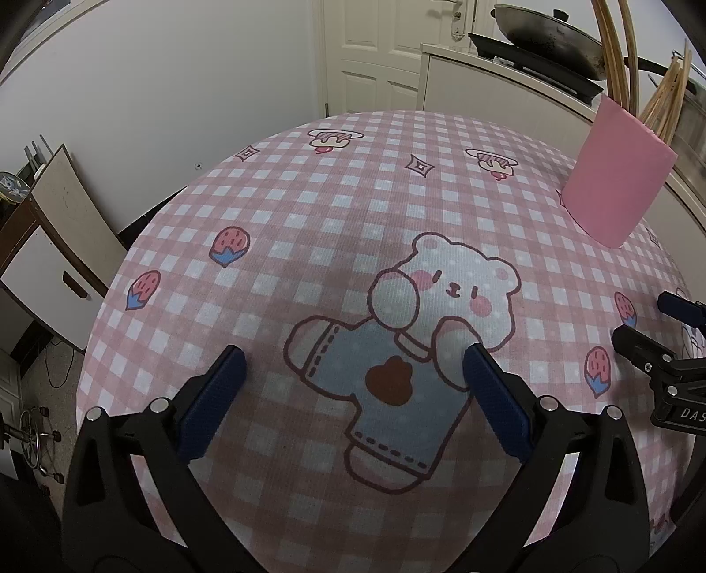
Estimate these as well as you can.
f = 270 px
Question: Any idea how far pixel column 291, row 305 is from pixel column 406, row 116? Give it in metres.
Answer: Approx. 0.249 m.

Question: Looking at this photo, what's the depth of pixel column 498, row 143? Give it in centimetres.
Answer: Approx. 23.5 cm.

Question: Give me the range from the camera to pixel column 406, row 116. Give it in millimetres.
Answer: Approx. 265 mm.

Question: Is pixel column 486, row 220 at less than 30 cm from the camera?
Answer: Yes.

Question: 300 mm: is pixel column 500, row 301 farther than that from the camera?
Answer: No.

